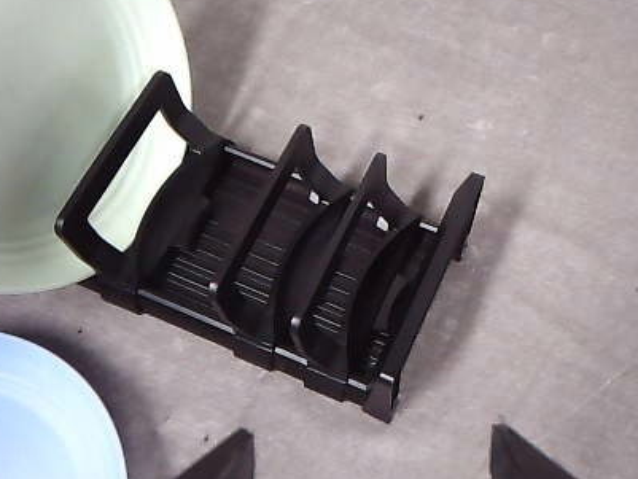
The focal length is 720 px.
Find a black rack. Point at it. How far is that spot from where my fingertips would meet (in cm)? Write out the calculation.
Where the fingertips would meet: pixel (376, 451), depth: about 12.3 cm
Black rack: pixel (296, 269), depth: about 37.6 cm
Ahead = object depth - fingertip depth = 37.6 - 12.3 = 25.3 cm
Right of the fingertips: about -4.0 cm
Down from the fingertips: about -3.5 cm
Straight-line distance = sqrt(ahead^2 + right^2 + down^2) = sqrt(25.3^2 + (-4.0)^2 + (-3.5)^2) = 25.9 cm
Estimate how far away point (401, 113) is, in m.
0.461
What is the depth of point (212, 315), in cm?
38.4
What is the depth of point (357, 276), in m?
0.387
